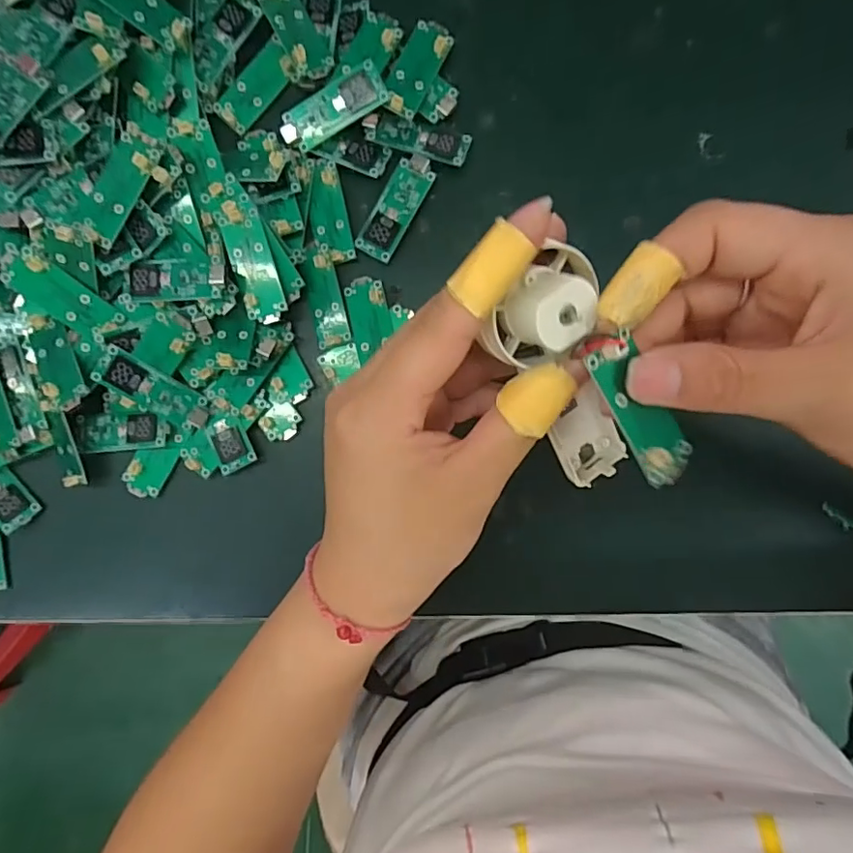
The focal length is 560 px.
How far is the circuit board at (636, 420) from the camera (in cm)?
17.0
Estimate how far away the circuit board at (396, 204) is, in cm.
26.5
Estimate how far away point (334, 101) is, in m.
0.26
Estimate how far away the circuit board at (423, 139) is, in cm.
26.5
